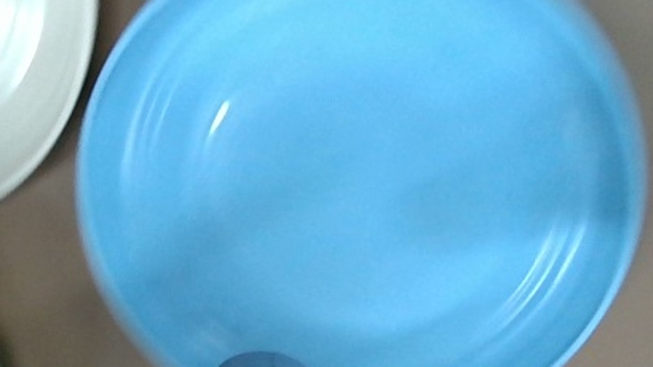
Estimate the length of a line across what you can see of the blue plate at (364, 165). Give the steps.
Actual size ≈ 19.5 cm
Opposite edges: (98, 86), (634, 244)
Size in pixels = √((634 − 98)² + (244 − 86)²) = 559 px
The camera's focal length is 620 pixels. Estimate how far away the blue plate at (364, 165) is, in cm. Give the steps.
Distance from the camera = focal length × actual size / size in pixels = 620 × 19.5 / 559 = 21.6 cm
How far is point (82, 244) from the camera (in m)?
0.266
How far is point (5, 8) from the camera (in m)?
0.227
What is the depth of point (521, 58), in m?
0.206
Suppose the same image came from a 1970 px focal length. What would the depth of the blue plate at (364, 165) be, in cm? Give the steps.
Distance from the camera = focal length × actual size / size in pixels = 1970 × 19.5 / 559 = 68.7 cm
